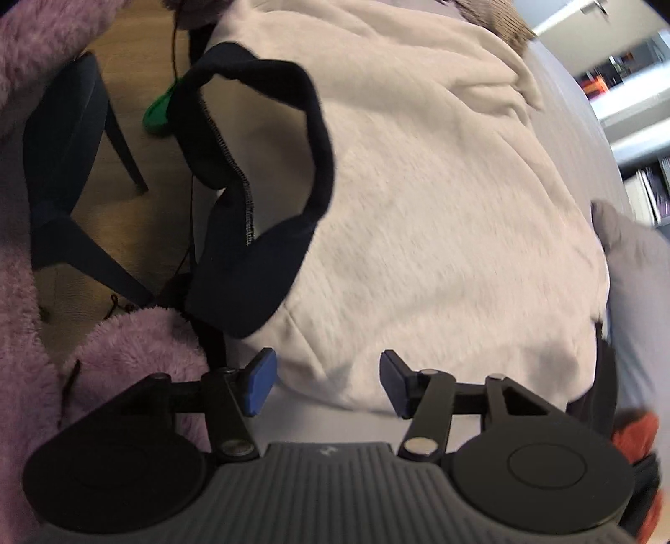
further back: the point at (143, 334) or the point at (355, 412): point at (355, 412)
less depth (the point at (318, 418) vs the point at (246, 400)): point at (246, 400)
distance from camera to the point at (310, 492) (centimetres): 4.4
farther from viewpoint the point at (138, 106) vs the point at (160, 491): point at (138, 106)
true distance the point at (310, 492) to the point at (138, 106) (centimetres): 109.5
